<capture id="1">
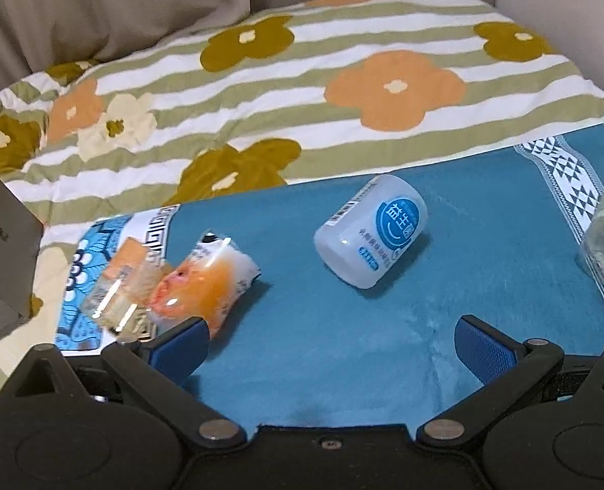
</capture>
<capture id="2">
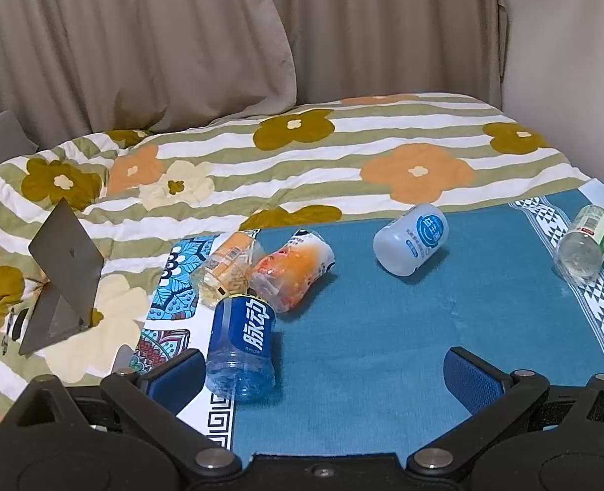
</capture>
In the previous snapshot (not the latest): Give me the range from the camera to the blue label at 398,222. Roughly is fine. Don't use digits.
eleven inches

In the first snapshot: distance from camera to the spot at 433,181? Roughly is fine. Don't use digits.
fourteen inches

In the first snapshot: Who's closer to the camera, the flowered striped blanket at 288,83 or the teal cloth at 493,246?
the teal cloth

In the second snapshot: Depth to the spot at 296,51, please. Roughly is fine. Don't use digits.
fifty-three inches

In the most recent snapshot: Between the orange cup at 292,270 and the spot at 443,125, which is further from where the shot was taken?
the spot at 443,125

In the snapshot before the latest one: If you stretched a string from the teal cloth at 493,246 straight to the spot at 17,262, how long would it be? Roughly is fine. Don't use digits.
thirty-one inches

